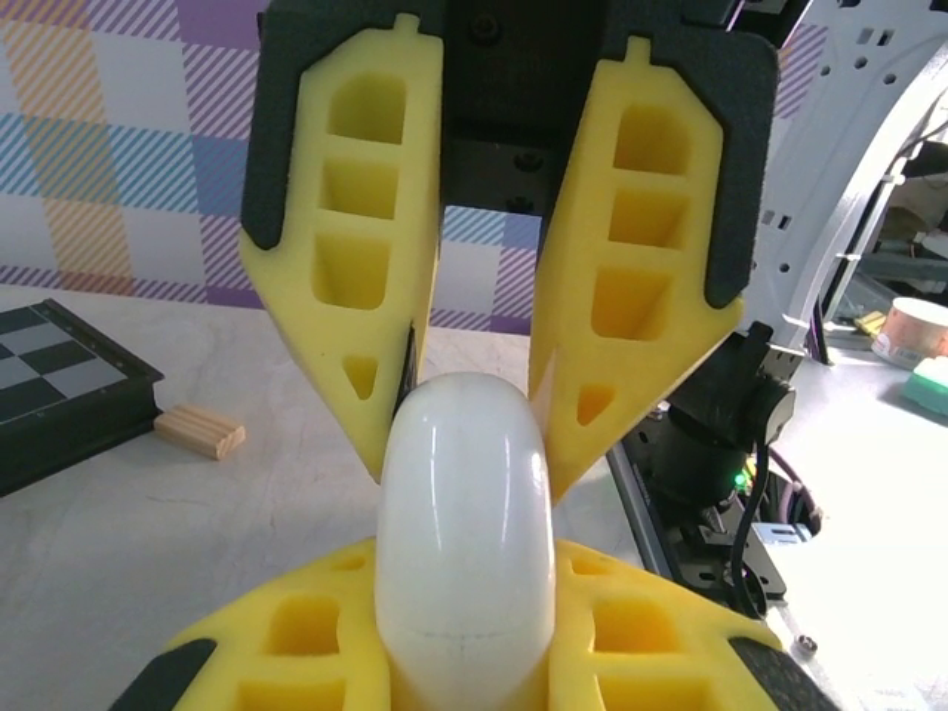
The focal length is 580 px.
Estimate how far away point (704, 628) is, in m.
0.06
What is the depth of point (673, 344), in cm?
8.1
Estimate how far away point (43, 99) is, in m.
0.61
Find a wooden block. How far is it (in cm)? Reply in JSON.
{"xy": [199, 430], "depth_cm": 42.6}
